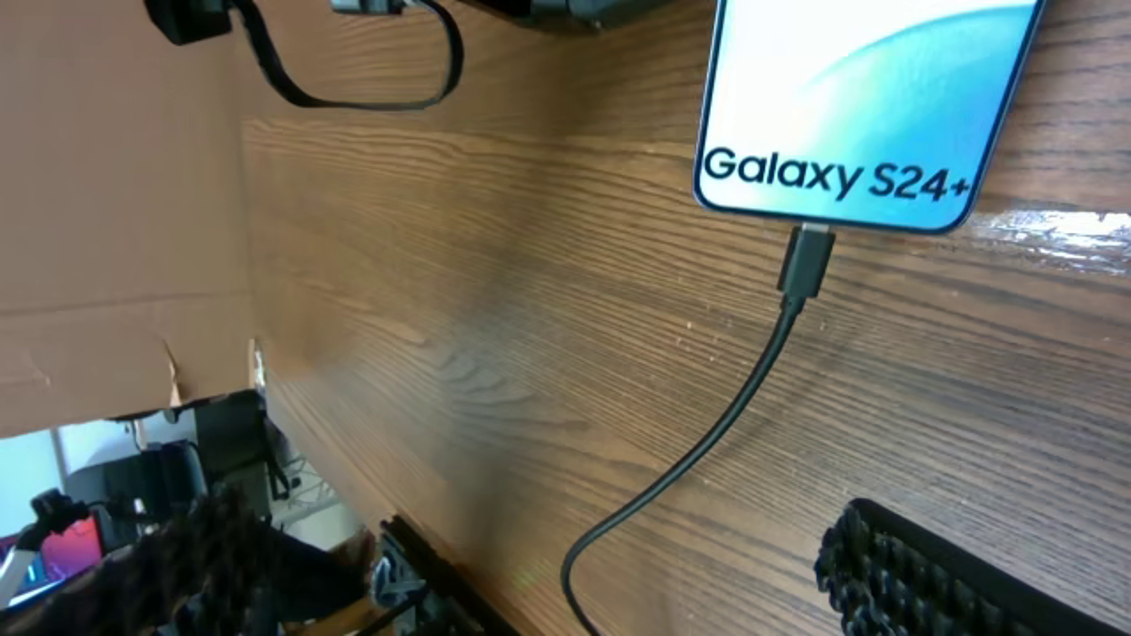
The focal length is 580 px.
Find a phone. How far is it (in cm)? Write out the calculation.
Location: (861, 87)
Opposite edges: (707, 91), (1003, 118)
Apparent span = √((1003 − 707)² + (118 − 91)²) = 297 px
True span ≈ 7.4 cm
Depth = focal length × true span / apparent span = 580 × 7.4 / 297 = 14.5 cm
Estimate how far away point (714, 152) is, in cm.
16.0
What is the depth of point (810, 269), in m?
0.173
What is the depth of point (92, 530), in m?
2.199
